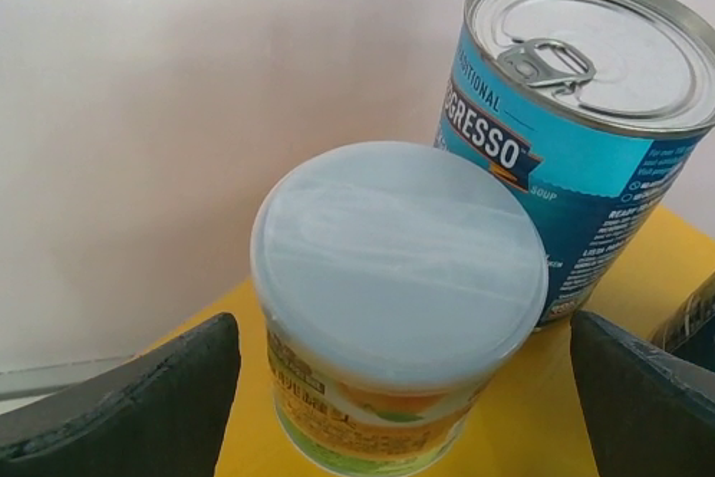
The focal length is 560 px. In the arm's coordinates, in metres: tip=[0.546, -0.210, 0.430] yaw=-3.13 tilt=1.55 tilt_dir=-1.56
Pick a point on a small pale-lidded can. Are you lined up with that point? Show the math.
Small pale-lidded can: pixel (399, 272)
Where the gripper would land if it went straight down: (403, 327)
Error right in the picture ~ -0.004 m
Error up in the picture ~ 0.001 m
Picture right, in the arm's axes = (cos(yaw), sin(yaw)) = (cos(-3.13), sin(-3.13)) = (-1.000, -0.012)
Picture up, in the arm's axes = (-sin(yaw), cos(yaw)) = (0.012, -1.000)
Move = error right * picture right + error up * picture up = -0.004 * (-1.000, -0.012) + 0.001 * (0.012, -1.000) = (0.004, -0.001) m
Target = tip + move = (0.546, -0.210) + (0.004, -0.001) = (0.550, -0.211) m
Distance to move = sqrt(0.004**2 + (-0.001)**2) = 0.004 m
Lined up (within 0.02 m)? 0.004 < 0.02, so yes
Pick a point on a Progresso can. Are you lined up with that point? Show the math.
Progresso can: pixel (590, 81)
Where the gripper would land if it went straight down: (403, 327)
Error right in the picture ~ 0.048 m
Error up in the picture ~ 0.059 m
Picture right, in the arm's axes = (cos(yaw), sin(yaw)) = (cos(-3.13), sin(-3.13)) = (-1.000, -0.012)
Picture up, in the arm's axes = (-sin(yaw), cos(yaw)) = (0.012, -1.000)
Move = error right * picture right + error up * picture up = 0.048 * (-1.000, -0.012) + 0.059 * (0.012, -1.000) = (-0.047, -0.060) m
Target = tip + move = (0.546, -0.210) + (-0.047, -0.060) = (0.499, -0.270) m
Distance to move = sqrt((-0.047)**2 + (-0.060)**2) = 0.076 m
Lined up (within 0.02 m)? 0.076 >= 0.02, so no
